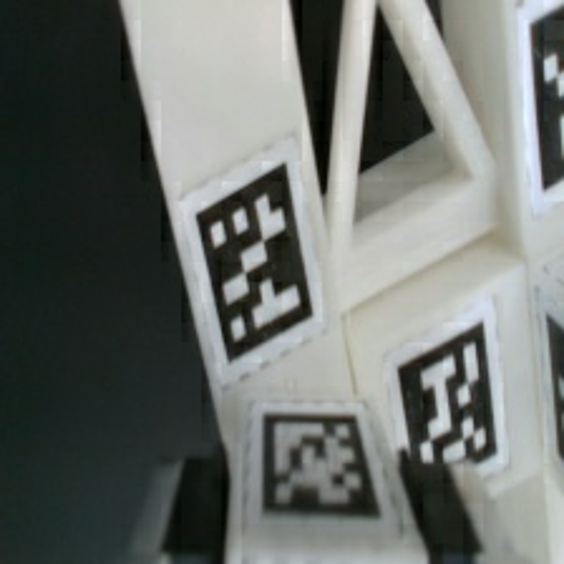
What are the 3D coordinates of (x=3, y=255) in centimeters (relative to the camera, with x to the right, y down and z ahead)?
(-12.2, -0.5, 17.1)

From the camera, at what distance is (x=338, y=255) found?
99 millimetres

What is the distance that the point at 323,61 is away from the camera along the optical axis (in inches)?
6.41

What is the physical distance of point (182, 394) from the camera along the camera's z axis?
18.7 cm

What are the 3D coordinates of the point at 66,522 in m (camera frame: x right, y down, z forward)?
(-0.107, 0.067, 0.194)

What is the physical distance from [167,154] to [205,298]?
25 mm

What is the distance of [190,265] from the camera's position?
9.7 cm

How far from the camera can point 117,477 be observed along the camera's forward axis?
0.629 ft

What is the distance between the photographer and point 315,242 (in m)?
0.098

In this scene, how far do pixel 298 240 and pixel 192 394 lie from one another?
0.353 ft

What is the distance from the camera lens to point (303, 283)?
0.099 m

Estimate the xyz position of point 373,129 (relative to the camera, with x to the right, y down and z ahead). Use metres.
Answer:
(0.038, -0.036, 0.171)

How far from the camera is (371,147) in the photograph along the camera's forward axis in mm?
172

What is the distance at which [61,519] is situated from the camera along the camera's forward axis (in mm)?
194
